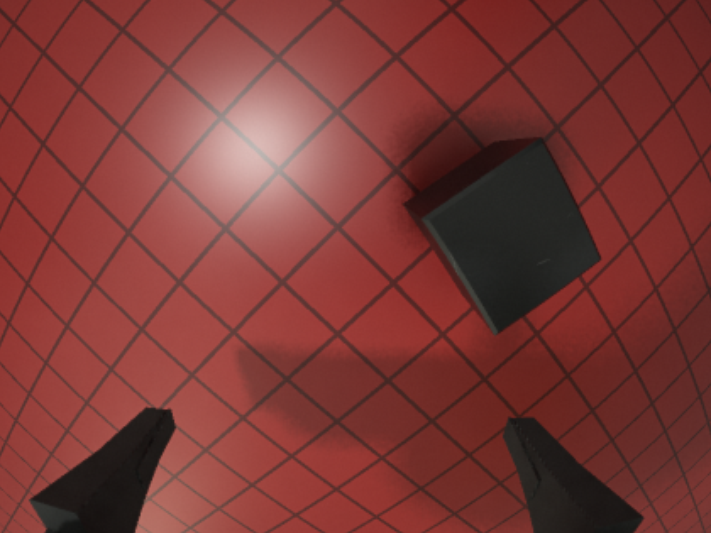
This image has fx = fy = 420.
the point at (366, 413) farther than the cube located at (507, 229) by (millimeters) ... 59
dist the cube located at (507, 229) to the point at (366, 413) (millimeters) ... 98
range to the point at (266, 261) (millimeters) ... 147
